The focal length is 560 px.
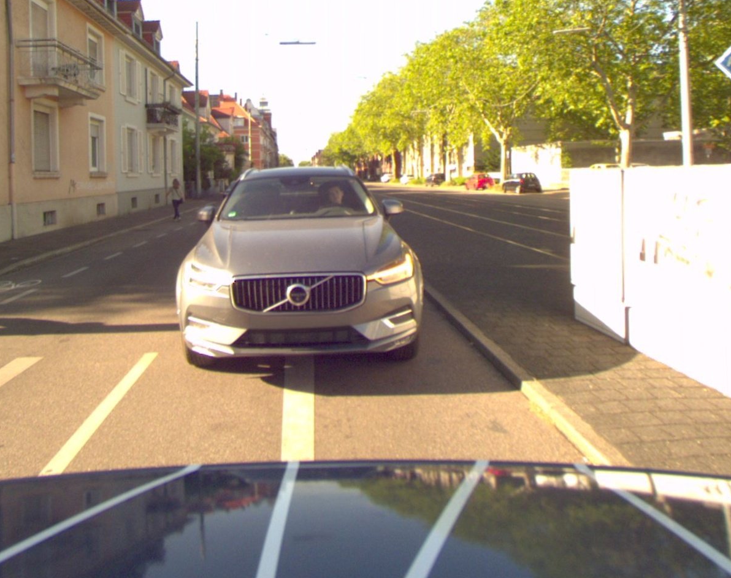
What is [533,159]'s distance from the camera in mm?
50373

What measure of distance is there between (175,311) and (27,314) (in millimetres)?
4341

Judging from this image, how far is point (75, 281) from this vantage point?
9.13 meters

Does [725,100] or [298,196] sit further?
[725,100]

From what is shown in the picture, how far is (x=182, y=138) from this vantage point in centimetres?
3231

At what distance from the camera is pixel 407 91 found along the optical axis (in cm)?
6243

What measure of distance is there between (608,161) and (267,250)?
151 ft

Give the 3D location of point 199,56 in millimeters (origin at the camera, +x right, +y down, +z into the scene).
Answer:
(-11488, -15781, 35099)

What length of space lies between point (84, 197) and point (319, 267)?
53.7 ft

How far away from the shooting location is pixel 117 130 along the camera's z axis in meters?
20.4

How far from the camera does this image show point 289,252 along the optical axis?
442 centimetres

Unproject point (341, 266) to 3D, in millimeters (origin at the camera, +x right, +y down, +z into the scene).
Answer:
(-202, -174, 4125)

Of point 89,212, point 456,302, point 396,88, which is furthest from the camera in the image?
point 396,88

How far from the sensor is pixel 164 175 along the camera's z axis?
28.0 metres

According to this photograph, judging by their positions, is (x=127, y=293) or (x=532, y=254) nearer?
(x=127, y=293)

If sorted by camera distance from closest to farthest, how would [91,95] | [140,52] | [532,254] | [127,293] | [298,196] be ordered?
1. [298,196]
2. [127,293]
3. [532,254]
4. [91,95]
5. [140,52]

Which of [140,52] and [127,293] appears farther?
[140,52]

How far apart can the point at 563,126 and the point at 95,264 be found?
6818 centimetres

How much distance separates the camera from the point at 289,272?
4023 millimetres

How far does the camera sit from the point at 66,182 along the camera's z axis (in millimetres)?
16002

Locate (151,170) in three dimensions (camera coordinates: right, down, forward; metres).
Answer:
(-10.40, -5.62, 25.33)

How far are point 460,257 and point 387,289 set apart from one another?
251 inches

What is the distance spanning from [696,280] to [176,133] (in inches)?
1080
